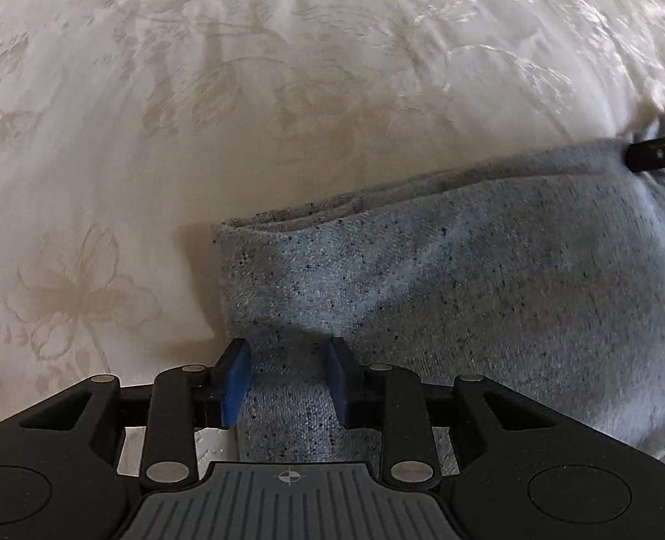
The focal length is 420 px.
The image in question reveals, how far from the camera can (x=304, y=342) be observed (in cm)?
14.9

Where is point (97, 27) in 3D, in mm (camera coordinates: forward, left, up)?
(221, 162, 172)

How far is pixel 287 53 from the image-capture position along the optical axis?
207 millimetres

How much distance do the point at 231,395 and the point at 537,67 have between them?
246mm

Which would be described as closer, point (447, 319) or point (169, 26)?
point (447, 319)

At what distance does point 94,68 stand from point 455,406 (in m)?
0.264

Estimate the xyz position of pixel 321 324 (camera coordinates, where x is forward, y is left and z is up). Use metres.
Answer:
(0.151, 0.004, -0.020)

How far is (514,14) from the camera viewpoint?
229 millimetres

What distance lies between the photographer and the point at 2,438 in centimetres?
5.6

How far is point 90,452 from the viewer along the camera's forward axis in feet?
0.195

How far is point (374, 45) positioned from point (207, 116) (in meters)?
0.102

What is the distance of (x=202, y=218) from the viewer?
0.562 feet

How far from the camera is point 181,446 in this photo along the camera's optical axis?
0.067 m

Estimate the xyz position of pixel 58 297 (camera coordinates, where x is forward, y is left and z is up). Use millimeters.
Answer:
(157, 123, -14)

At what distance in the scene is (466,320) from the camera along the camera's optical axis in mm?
154

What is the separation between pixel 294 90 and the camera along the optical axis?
19.7 centimetres

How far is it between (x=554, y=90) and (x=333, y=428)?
0.724 feet

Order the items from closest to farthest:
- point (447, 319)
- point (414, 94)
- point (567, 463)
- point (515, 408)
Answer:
point (567, 463) < point (515, 408) < point (447, 319) < point (414, 94)

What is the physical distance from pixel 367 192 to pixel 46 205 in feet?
0.525

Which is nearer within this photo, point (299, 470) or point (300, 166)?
point (299, 470)

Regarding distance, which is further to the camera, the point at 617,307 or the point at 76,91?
the point at 76,91

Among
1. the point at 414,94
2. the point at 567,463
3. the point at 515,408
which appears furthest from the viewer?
the point at 414,94

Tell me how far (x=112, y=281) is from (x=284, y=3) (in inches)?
7.82
